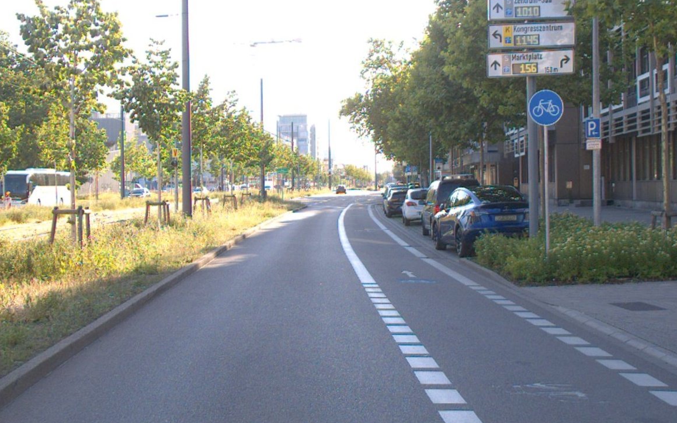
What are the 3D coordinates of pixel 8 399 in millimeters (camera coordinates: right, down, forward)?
(-2262, 1228, 6456)

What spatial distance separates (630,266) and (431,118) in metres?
23.3

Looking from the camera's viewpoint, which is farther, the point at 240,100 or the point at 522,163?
the point at 522,163

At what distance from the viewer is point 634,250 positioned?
16.3 m

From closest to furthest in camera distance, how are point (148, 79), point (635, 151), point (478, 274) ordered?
point (478, 274)
point (148, 79)
point (635, 151)

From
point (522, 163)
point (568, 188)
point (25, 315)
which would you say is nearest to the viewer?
point (25, 315)

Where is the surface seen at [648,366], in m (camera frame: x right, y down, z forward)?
(2.69, 1.28, 8.32)

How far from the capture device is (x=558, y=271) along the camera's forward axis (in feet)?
53.1

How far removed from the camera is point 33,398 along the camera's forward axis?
21.5ft

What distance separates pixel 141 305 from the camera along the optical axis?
11.7 m

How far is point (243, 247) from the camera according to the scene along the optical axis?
24.3 metres

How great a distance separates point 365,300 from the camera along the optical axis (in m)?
13.0

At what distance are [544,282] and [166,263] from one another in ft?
22.1

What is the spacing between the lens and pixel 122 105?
87.0ft

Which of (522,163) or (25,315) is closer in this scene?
(25,315)

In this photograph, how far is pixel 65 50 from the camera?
16743mm

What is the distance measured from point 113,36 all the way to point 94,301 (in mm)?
7239

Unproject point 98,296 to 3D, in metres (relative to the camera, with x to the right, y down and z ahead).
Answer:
(-3.03, 1.02, 11.89)

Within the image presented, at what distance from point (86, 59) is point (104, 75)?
44.5 inches

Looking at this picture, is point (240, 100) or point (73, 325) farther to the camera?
point (240, 100)

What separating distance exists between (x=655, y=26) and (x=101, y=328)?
12.2 metres

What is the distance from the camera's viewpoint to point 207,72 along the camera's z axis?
37993 millimetres

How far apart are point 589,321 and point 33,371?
6682 mm
